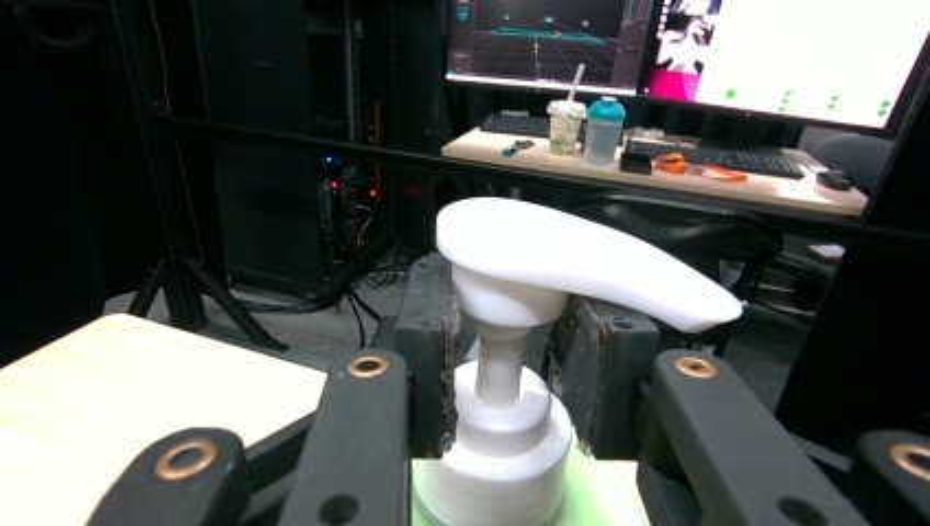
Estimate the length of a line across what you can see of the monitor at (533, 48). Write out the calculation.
Real size ≈ 60.2 cm
Edges: (448, 48), (645, 48)
Size in pixels = 645 − 448 = 197 px
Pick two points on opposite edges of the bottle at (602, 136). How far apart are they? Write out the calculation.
Real size ≈ 16.8 cm
Edges: (599, 166), (608, 96)
Size in pixels = √((608 − 599)² + (166 − 96)²) = 71 px
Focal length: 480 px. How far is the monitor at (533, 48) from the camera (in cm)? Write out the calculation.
Distance = focal length × real size ÷ size in pixels = 480 × 60.2 ÷ 197 = 146.7 cm
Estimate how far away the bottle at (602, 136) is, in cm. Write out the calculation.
Distance = focal length × real size ÷ size in pixels = 480 × 16.8 ÷ 71 = 113.6 cm
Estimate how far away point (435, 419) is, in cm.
7.9
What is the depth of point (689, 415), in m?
0.06
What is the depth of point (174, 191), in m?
1.46
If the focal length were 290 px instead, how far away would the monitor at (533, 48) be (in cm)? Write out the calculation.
Distance = focal length × real size ÷ size in pixels = 290 × 60.2 ÷ 197 = 88.6 cm
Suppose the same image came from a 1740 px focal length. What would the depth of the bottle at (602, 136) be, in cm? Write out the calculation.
Distance = focal length × real size ÷ size in pixels = 1740 × 16.8 ÷ 71 = 411.7 cm
